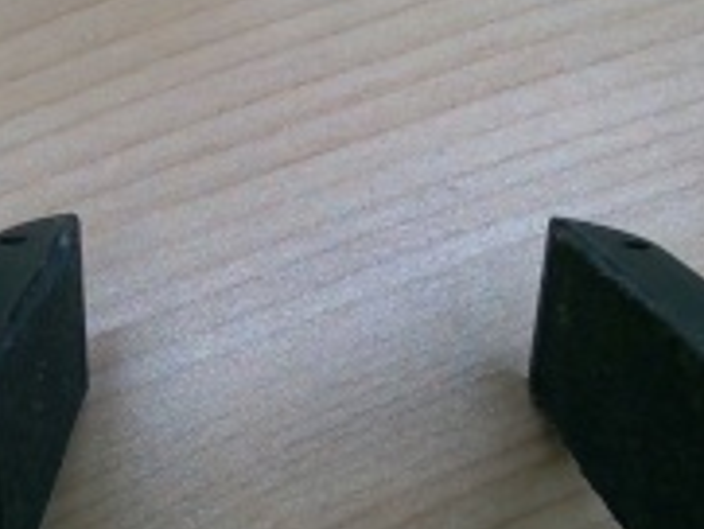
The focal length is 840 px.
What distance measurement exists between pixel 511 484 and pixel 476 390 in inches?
0.48

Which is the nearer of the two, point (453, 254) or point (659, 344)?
point (659, 344)

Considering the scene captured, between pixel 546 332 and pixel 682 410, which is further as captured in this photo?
pixel 546 332

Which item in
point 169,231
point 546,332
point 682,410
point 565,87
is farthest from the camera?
point 565,87

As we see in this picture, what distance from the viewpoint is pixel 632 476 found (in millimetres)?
81

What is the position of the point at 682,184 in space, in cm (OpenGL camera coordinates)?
(4.8, 1.2, -13.1)

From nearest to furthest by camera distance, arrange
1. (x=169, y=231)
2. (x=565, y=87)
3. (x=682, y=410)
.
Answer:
(x=682, y=410), (x=169, y=231), (x=565, y=87)

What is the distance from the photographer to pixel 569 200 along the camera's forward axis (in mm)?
127

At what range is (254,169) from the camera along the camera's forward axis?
4.86 inches

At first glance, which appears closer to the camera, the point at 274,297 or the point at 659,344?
the point at 659,344

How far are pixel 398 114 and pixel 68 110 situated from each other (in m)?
0.051

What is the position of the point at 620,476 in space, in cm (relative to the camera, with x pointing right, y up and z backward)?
(2.5, -2.0, -8.3)

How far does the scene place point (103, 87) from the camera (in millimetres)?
127

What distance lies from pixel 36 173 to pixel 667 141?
0.095m

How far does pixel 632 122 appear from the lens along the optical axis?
136 mm

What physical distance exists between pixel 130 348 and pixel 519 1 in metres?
0.088

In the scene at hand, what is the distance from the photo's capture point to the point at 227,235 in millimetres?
117

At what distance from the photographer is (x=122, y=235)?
0.379 feet

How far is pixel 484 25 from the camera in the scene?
0.142 meters

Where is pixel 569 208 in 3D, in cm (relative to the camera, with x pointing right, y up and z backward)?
(3.1, 0.8, -12.7)

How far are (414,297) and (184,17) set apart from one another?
0.061m

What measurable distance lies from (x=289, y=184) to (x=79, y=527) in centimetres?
5.5

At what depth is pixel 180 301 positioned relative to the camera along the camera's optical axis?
0.367ft
